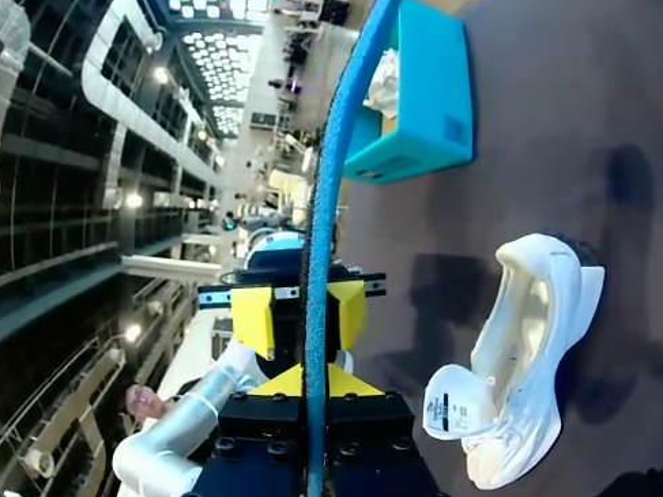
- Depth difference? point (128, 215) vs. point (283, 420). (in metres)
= 5.61
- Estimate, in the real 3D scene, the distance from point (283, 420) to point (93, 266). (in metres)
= 6.90
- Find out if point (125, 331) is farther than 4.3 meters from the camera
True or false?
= true
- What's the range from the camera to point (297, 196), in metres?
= 2.93
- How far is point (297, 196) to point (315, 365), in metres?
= 2.93
